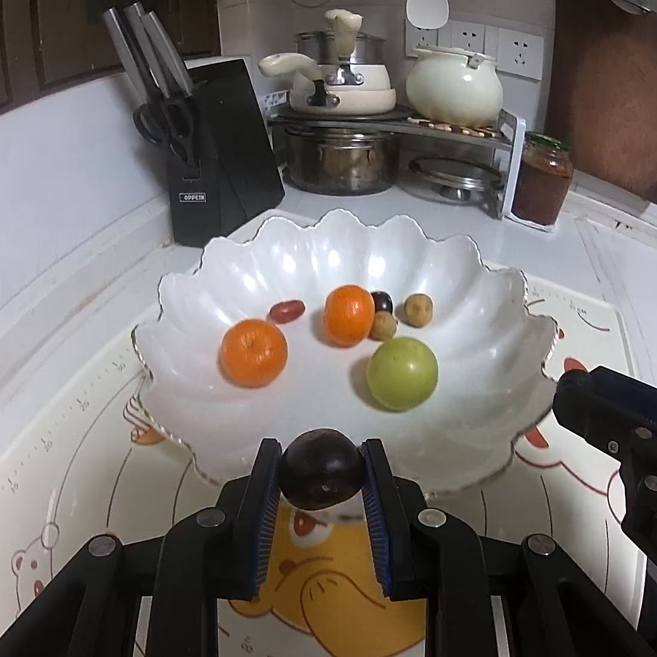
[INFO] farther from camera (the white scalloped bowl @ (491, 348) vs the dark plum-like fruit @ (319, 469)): white scalloped bowl
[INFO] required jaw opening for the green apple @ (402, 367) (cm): 4.8
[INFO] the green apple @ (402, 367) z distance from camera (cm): 22.3
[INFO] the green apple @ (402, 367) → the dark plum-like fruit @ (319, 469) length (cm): 13.1
